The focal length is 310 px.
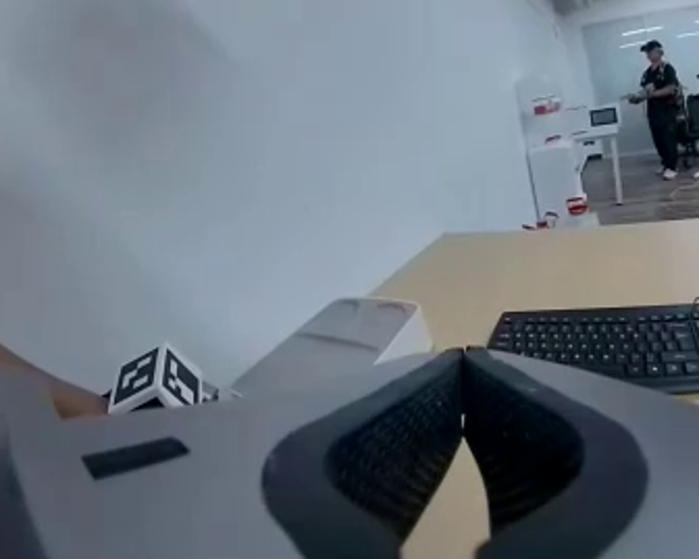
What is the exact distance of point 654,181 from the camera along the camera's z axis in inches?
86.29

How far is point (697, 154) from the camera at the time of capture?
214.4 cm

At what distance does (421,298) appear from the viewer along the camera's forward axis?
0.688 meters

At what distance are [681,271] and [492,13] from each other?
1.726 m

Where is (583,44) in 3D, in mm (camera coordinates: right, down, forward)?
(3239, -3410, 2855)

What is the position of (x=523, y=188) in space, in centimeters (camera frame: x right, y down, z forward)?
(98.0, -50.4, 156.6)

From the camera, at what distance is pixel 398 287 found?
0.774 m

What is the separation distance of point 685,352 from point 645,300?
6.08 inches

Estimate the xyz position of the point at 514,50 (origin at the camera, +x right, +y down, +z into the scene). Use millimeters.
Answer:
(978, -1464, 1468)

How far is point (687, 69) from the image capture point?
6.317 ft

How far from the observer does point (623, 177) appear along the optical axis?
2620 mm

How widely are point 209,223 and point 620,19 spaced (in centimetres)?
547.8

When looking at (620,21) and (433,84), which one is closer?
(433,84)

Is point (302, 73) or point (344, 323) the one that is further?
point (302, 73)

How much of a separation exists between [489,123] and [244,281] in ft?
4.139

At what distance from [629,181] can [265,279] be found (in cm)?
383.8

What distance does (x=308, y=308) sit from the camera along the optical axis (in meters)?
0.690

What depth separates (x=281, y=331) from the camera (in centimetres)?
64.9

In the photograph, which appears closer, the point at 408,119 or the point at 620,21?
the point at 408,119

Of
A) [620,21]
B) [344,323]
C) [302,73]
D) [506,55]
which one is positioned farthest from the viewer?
[620,21]

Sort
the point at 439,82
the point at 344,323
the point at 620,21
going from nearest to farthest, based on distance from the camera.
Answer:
the point at 344,323 < the point at 439,82 < the point at 620,21

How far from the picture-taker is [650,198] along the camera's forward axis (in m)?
1.942

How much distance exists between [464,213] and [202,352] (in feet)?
3.083
